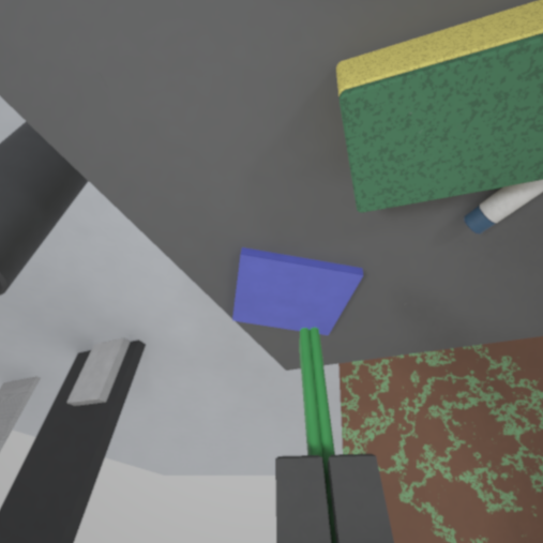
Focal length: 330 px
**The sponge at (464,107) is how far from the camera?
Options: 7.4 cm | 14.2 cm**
14.2 cm

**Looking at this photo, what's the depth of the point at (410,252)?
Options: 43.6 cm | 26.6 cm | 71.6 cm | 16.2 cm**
26.6 cm

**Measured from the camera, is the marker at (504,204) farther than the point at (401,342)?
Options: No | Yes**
No

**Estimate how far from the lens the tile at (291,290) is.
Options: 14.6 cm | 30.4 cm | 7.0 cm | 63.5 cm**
30.4 cm

